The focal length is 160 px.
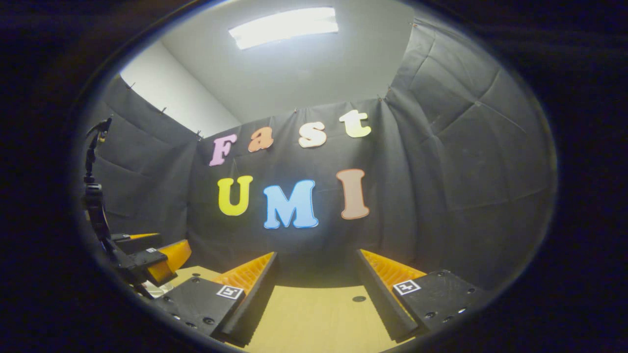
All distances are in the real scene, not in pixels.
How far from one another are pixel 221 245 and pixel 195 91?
1939 mm

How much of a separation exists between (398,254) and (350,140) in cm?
69.4

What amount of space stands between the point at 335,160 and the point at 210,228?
83.1 cm

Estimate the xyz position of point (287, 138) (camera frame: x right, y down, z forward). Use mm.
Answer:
(-127, -349, 870)

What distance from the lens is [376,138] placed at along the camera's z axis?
30.46 inches

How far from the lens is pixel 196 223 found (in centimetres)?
84.0

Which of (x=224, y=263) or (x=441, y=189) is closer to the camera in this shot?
(x=441, y=189)

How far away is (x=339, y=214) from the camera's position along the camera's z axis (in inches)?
27.89

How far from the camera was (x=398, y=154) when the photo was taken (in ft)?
2.311

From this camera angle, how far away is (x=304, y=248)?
0.695m

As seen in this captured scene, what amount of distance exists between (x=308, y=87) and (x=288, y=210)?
1.701 meters

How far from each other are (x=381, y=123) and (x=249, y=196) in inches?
33.83

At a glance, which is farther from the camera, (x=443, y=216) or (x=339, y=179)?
(x=339, y=179)

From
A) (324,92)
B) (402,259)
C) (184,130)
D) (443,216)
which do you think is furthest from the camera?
(324,92)

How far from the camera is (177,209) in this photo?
801mm

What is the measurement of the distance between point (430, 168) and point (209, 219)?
120.1 cm

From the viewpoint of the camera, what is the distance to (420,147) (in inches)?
24.06

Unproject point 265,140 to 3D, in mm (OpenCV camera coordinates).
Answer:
(-264, -349, 896)

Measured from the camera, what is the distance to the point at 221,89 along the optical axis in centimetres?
139.9

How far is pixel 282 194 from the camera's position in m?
0.784

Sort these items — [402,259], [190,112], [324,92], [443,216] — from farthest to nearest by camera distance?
[324,92]
[190,112]
[402,259]
[443,216]

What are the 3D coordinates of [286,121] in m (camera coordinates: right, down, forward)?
(-0.141, -0.496, 0.910)

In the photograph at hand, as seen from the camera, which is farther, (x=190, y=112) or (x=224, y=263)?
(x=190, y=112)
